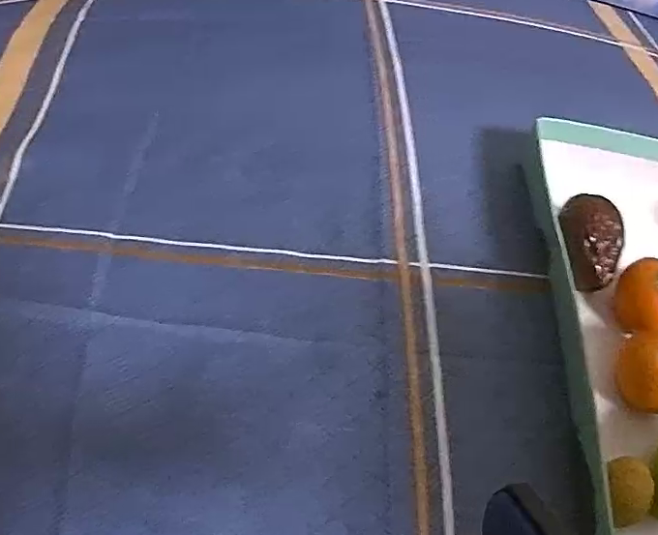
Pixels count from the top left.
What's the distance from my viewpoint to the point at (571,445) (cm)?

22.1 cm.

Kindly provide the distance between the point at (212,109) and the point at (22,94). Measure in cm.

11.7 cm.

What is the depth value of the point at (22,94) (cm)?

30.4 cm.

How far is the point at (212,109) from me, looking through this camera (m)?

0.305 m.

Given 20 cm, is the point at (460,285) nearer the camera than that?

No.

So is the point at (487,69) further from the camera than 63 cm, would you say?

No.

